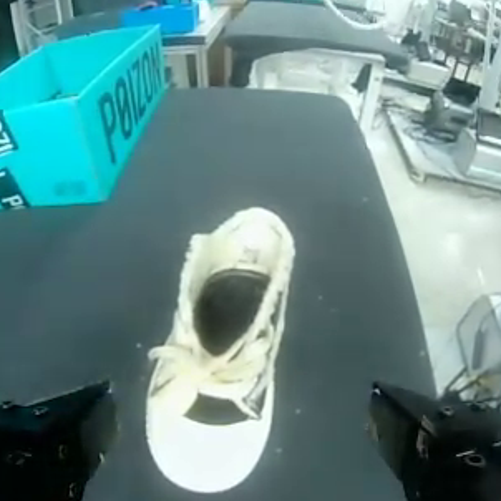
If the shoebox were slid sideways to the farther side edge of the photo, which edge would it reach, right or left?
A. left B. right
B
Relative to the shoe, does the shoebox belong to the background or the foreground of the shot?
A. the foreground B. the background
B
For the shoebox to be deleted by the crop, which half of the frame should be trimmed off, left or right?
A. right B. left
B
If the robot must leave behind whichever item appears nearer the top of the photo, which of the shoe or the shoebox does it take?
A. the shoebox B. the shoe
B
